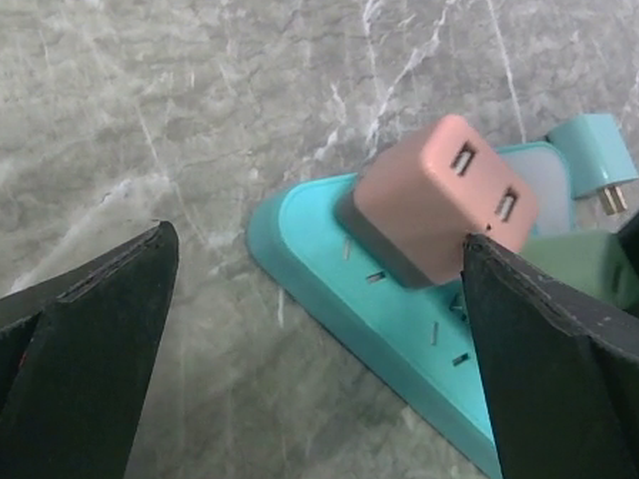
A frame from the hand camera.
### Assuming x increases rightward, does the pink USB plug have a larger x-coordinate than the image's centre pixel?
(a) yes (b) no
a

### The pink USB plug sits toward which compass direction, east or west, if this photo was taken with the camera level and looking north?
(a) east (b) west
a

